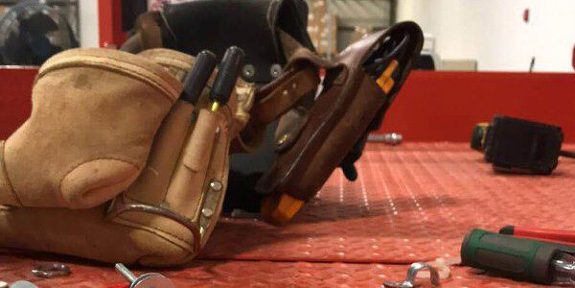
further back: the black tool grip at (509, 255) or the brown leather tool pouch at (334, 114) = the brown leather tool pouch
true width of the black tool grip at (509, 255) = 3.5 centimeters
the silver metal ring at (51, 271) long side = 3.6 centimeters
the brown leather tool pouch at (334, 114) - width = 11.9 centimeters
the silver metal ring at (51, 271) depth from viewpoint = 94.6 centimeters
